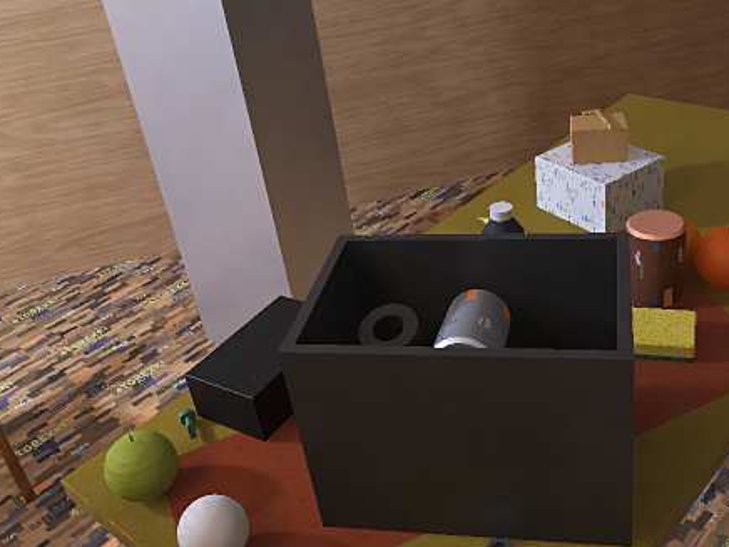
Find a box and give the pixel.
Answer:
(597,139)

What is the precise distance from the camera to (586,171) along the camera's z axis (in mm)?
1225

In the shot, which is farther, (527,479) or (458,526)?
(458,526)

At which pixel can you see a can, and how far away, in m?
[657, 258], 1.020 m

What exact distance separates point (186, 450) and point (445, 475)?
1.140 feet

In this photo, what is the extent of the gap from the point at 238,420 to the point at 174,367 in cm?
175.7

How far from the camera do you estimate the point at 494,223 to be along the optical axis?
1.10 m

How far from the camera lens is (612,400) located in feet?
2.24

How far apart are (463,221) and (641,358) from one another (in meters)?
0.43

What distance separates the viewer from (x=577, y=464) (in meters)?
0.73

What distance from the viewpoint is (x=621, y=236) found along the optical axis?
81.1cm

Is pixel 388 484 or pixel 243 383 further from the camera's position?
pixel 243 383

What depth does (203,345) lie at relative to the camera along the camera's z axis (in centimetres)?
275.4

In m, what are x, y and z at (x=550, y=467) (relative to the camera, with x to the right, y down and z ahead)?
(0.164, 0.171, 0.738)

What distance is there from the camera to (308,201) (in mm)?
2207

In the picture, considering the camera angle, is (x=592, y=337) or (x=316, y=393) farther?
(x=592, y=337)

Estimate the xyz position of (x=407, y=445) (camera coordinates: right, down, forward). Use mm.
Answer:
(39, 155, 765)

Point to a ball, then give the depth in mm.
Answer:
(213, 531), 798 mm

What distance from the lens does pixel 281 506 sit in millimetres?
887

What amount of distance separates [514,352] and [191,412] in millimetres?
472
